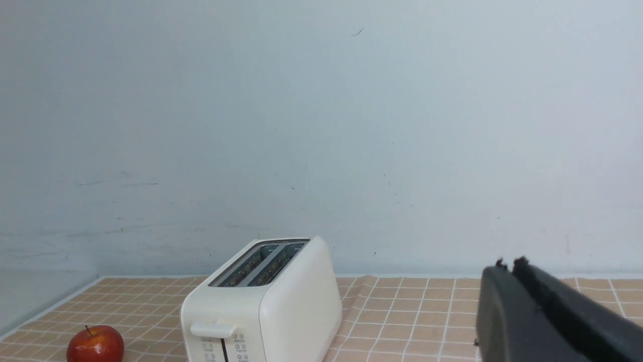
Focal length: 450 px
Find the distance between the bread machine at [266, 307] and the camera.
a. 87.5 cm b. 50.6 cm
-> b
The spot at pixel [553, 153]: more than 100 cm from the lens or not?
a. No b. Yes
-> a
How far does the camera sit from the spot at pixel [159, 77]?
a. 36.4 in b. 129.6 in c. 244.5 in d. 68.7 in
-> a
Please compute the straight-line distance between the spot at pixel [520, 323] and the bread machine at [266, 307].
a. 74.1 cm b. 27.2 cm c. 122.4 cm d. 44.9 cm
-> d
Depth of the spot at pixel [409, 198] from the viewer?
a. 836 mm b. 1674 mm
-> a
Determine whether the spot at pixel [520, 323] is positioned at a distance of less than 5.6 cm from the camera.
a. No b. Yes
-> a
